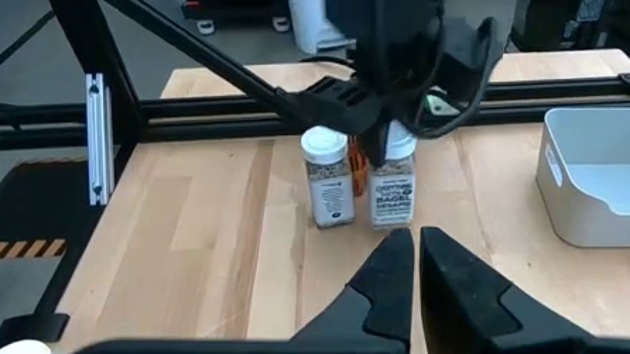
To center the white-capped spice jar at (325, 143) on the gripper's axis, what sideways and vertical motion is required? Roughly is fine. 5 cm left; 7 cm down
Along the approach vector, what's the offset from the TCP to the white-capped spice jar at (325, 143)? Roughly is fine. 32 cm
